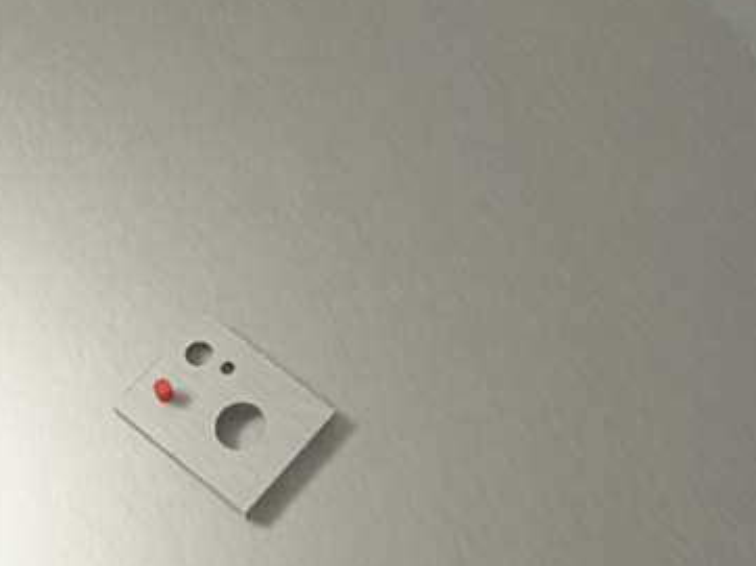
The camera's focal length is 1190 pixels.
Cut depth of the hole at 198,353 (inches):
0.5 inches
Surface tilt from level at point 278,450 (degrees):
0°
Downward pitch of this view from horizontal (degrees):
63°
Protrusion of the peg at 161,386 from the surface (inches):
0.6 inches
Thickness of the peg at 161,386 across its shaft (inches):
0.5 inches
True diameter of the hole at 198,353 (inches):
0.8 inches
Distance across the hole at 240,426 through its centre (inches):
1.4 inches
